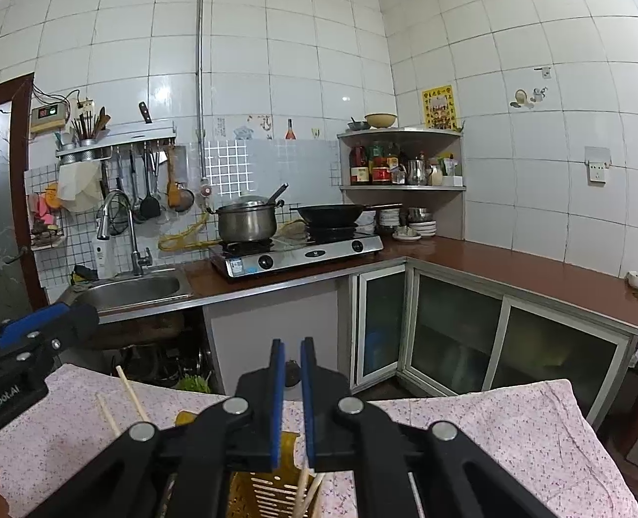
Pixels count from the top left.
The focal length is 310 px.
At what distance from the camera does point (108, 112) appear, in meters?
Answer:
roughly 1.097 meters
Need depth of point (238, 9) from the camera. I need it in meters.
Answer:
roughly 1.296 meters
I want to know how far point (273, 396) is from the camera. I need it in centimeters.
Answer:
roughly 8.1 centimeters
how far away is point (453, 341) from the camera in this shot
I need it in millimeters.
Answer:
roughly 1263 millimeters
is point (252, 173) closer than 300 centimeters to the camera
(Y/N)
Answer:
Y
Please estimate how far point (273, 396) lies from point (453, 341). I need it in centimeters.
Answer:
roughly 138.2 centimeters
